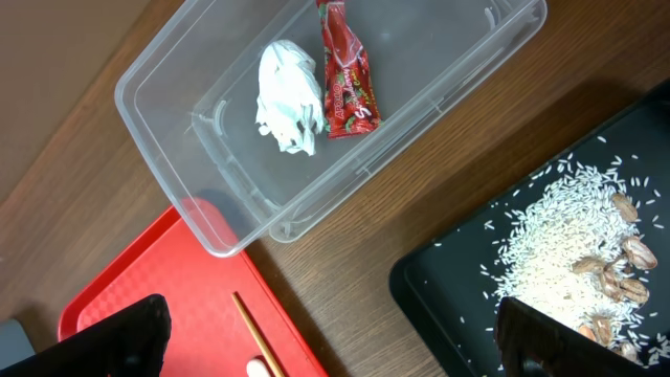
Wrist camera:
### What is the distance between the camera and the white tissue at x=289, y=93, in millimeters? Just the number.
319

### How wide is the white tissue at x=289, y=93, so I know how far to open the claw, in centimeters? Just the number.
6.2

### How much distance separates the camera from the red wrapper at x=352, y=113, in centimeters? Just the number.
31.1

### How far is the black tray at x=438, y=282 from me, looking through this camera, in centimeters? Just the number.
30.5

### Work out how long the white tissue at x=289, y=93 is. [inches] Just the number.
4.1

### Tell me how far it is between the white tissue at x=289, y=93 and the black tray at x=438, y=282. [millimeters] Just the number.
220

